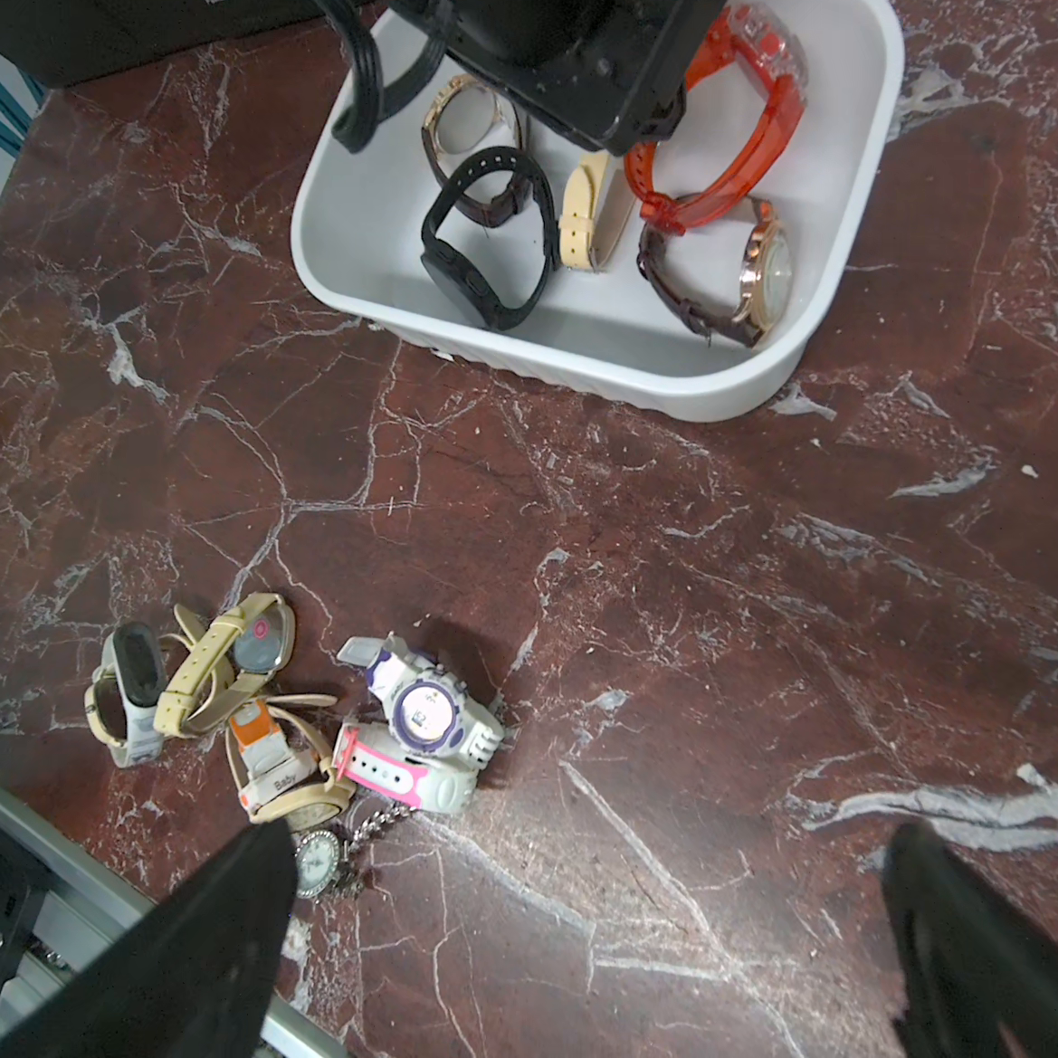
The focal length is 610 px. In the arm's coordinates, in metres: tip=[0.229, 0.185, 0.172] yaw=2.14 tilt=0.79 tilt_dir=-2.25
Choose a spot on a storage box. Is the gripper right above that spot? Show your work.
Storage box: at (598, 368)
Spot straight below the gripper: (702, 758)
Offset right in the image ≈ -0.022 m
Offset up in the image ≈ 0.127 m
Image right, in the arm's axes = (cos(yaw), sin(yaw)) = (cos(2.14), sin(2.14)) = (-0.539, 0.842)
Image up, in the arm's axes = (-sin(yaw), cos(yaw)) = (-0.842, -0.539)
Move = offset right × image right + offset up × image up = -0.022 × (-0.539, 0.842) + 0.127 × (-0.842, -0.539) = (-0.095, -0.087) m
Target = tip + move = (0.229, 0.185) + (-0.095, -0.087) = (0.134, 0.098) m
Distance to move = √((-0.095)² + (-0.087)²) = 0.129 m
Lined up (within 0.02 m)? 0.129 ≥ 0.02, so no
